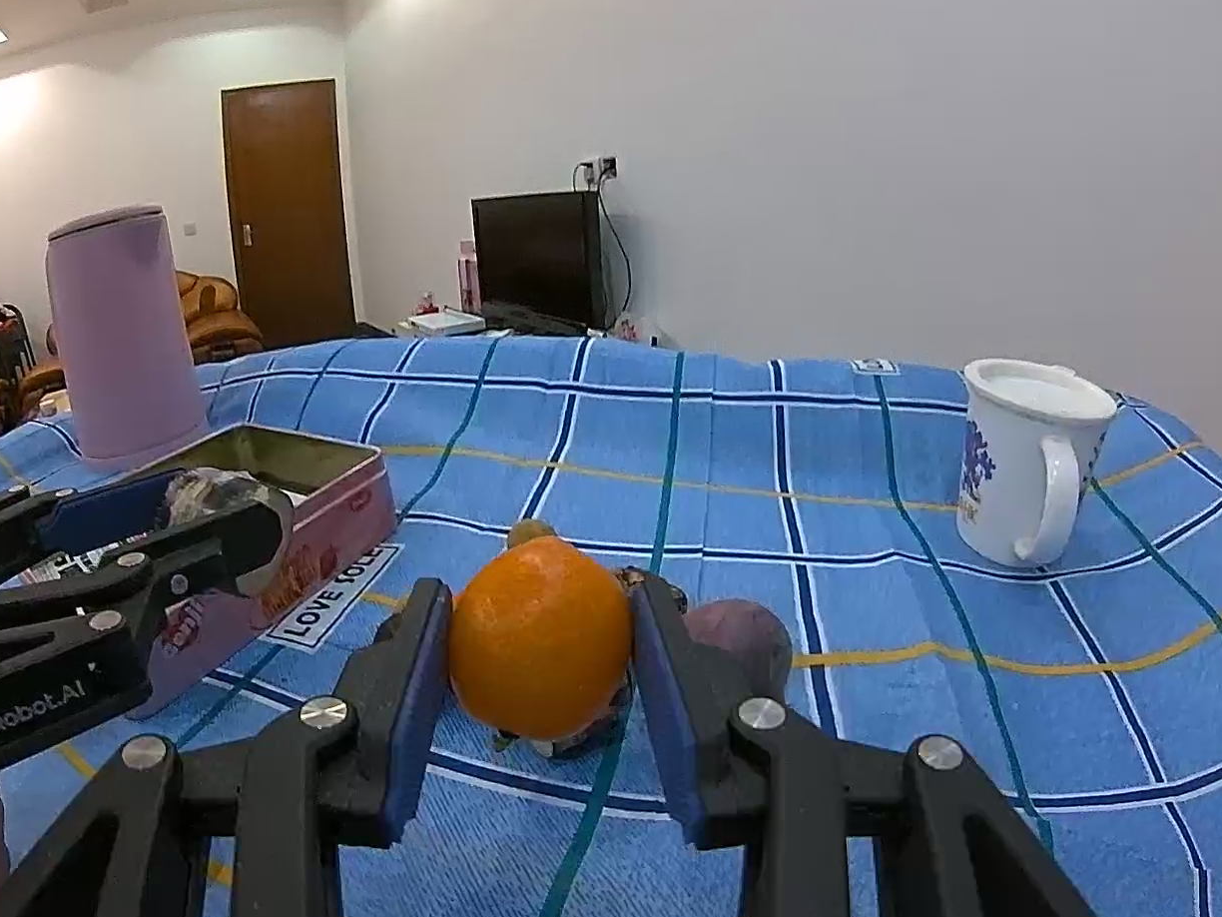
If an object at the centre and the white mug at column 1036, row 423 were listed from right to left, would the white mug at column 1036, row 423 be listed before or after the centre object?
Before.
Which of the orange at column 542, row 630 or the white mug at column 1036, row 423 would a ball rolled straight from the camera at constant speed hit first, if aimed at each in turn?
The orange.
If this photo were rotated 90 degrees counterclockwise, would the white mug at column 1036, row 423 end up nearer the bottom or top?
Top.
